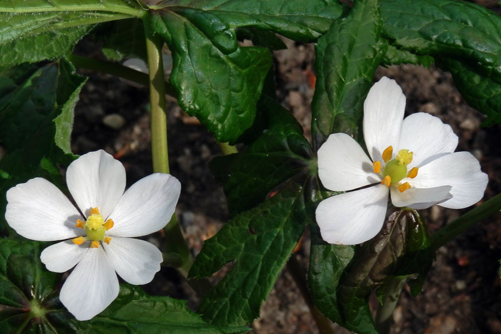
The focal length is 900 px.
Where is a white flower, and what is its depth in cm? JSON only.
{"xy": [95, 228], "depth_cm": 24.2}
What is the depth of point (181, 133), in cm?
41.9
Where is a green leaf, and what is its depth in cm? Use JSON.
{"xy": [249, 269], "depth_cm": 24.3}
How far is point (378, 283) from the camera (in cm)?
23.6
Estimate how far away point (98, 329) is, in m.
0.24
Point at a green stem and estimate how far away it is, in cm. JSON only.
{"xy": [162, 140], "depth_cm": 25.1}
